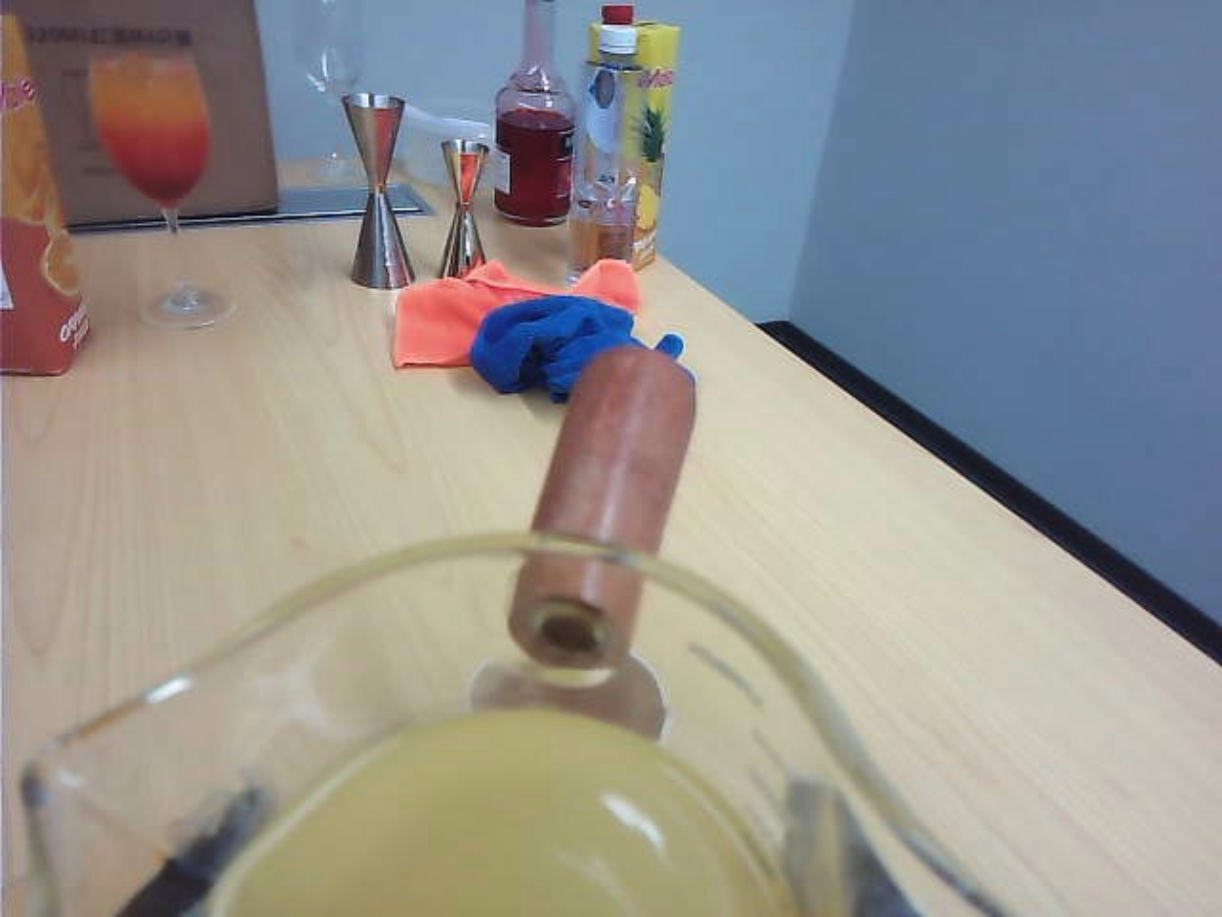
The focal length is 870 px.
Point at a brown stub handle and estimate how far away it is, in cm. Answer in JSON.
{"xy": [617, 459], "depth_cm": 10.5}
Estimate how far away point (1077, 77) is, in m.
1.667
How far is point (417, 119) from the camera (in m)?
1.123
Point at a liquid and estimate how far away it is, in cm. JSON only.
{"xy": [531, 134], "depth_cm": 96.5}
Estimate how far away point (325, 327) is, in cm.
75.0
